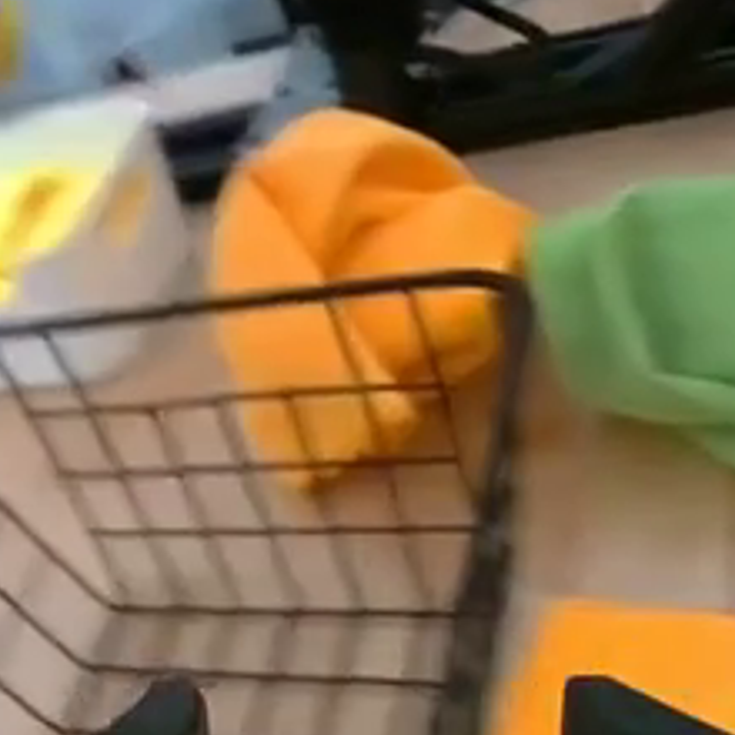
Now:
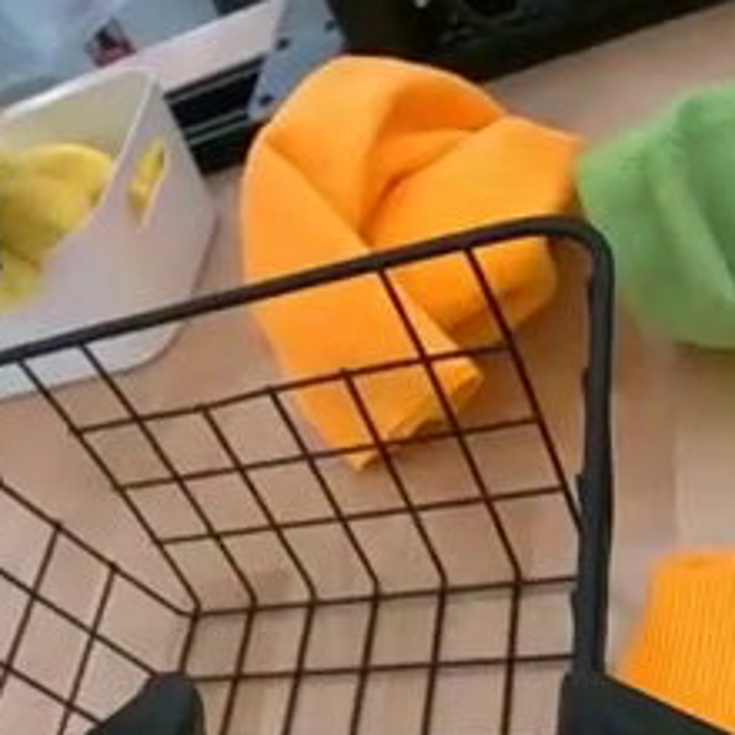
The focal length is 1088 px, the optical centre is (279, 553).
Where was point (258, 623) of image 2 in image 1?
[180, 622]
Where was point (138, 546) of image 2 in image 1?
[74, 534]
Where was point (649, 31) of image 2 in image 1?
[621, 129]
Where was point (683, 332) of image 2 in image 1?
[603, 400]
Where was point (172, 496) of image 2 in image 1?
[112, 490]
